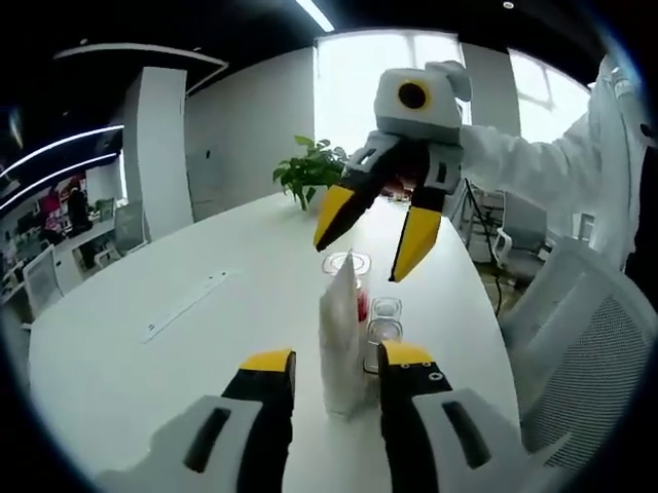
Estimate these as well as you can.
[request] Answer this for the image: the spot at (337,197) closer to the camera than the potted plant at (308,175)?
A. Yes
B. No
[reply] A
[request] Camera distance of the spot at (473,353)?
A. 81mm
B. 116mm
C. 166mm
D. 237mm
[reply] D
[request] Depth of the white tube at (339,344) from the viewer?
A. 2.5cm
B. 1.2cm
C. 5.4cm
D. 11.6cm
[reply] D
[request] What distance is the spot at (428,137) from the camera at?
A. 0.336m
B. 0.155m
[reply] B
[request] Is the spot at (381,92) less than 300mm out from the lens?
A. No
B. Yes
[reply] B
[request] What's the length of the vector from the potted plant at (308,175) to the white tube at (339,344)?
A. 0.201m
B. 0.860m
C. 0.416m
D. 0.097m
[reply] B
